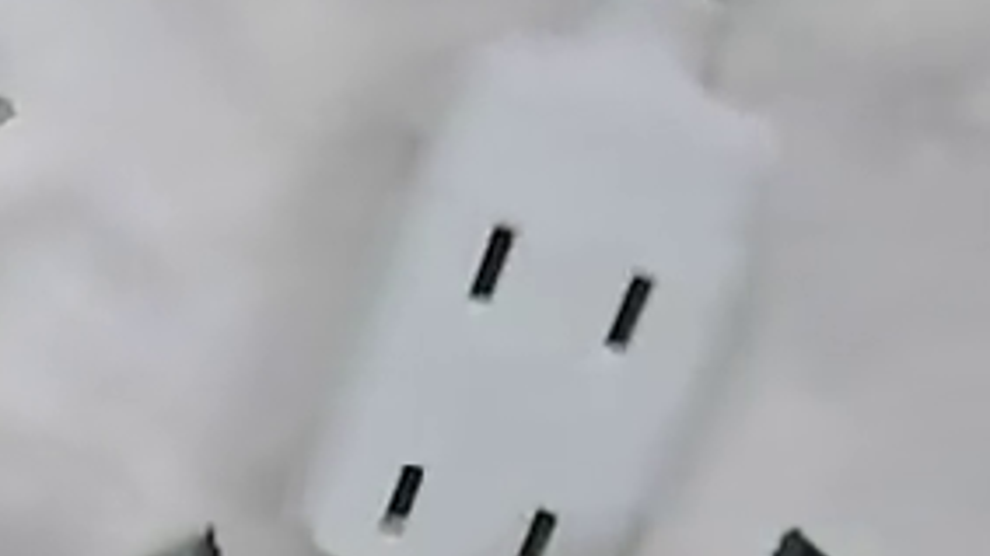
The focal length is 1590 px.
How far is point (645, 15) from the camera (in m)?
0.130
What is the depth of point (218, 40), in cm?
14.0
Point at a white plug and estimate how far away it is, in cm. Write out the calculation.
Pixel: (557, 298)
Edge pixels: (399, 230), (716, 350)
Size in pixels = √((716 - 399)² + (350 - 230)²) = 339 px
Physical size ≈ 2.9 cm
Depth = focal length × physical size / size in pixels = 1590 × 2.9 / 339 = 13.6 cm
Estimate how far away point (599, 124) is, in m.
0.132
